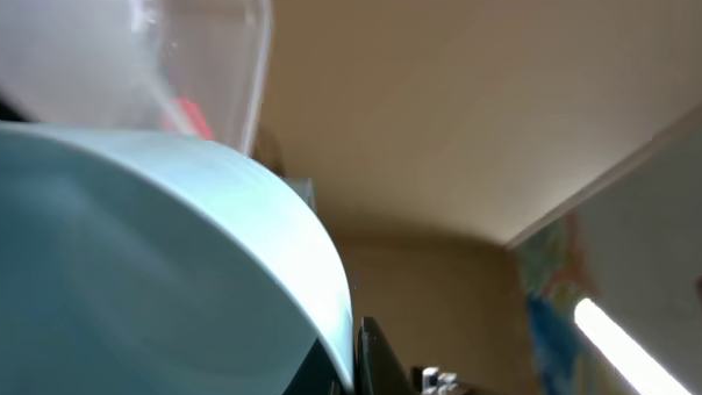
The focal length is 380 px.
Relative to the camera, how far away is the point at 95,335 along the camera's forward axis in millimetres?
124

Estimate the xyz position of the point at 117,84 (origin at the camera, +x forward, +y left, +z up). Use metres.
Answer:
(0.278, 0.171, 0.083)

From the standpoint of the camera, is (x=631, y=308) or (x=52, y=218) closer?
(x=52, y=218)

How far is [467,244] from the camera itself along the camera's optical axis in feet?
4.094

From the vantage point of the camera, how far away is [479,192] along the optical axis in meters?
0.930

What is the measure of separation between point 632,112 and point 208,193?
78.9 cm

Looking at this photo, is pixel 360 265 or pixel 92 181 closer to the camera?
pixel 92 181

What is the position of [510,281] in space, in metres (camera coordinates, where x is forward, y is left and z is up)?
(1.272, -0.546, -0.288)

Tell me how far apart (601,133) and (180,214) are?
31.50 inches

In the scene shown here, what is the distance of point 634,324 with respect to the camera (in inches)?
76.48

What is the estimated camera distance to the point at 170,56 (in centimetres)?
31.4

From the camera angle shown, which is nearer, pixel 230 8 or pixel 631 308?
pixel 230 8

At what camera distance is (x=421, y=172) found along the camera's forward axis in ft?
2.823

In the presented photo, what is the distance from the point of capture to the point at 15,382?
10.6 cm

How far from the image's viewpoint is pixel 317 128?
72.9 centimetres

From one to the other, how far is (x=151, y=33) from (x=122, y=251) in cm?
25.9

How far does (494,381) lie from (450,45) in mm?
1041

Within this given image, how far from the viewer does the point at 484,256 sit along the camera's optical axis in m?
1.297

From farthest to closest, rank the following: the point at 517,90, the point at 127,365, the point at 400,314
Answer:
1. the point at 400,314
2. the point at 517,90
3. the point at 127,365

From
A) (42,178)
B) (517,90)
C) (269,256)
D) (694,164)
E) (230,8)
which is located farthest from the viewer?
(694,164)

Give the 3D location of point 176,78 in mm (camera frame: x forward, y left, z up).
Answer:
(308, 142, 97)

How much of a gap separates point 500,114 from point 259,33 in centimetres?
49.6

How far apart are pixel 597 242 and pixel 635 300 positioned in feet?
1.247
